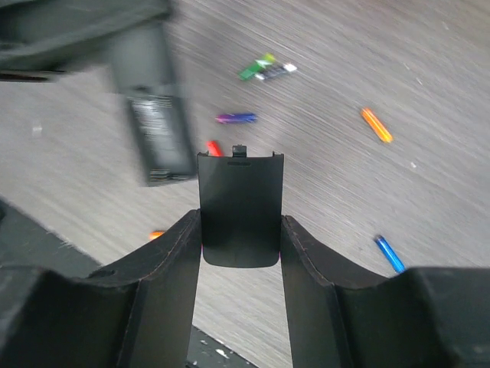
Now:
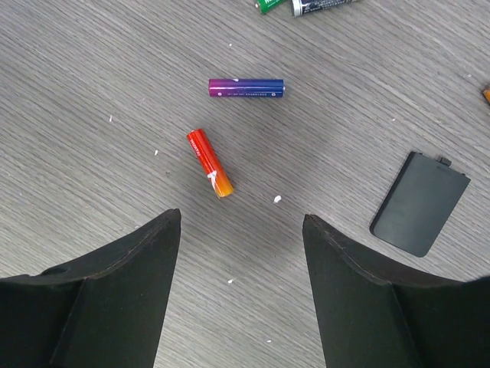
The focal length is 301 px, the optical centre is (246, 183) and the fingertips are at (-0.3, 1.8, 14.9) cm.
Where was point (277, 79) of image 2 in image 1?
[251, 113]
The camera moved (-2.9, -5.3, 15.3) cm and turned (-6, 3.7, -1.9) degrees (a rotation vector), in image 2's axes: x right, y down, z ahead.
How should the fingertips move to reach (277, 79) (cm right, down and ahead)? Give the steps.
Match in image 1: (251, 113)
Lens distortion: small
Without the rotation = (251, 113) rotated by (6, -3.7, 1.9) degrees = (234, 79)
Parallax in x = 234 - 277 = -43 px
Pixels from centre = 234 - 246 = -12 px
Depth = (focal length × move right - pixels from centre × move ahead) / parallax = (301 × (-2.9) - (-12) × 15.3) / (-43) = (-872.9 - (-183.6)) / (-43) = -689.3 / (-43) = 16.0 cm
Right of the camera = (x - centre x) × depth / focal length = (277 - 246) × 16.0 / 301 = 1.6 cm
Down from the camera = (y - centre y) × depth / focal length = (79 - 183) × 16.0 / 301 = -5.5 cm
From the fingertips = (right, down, depth) - fingertips = (1.6, -5.5, 16.0) - (-0.3, 1.8, 14.9) = (1.9, -7.3, 1.1) cm
Between the fingers? no
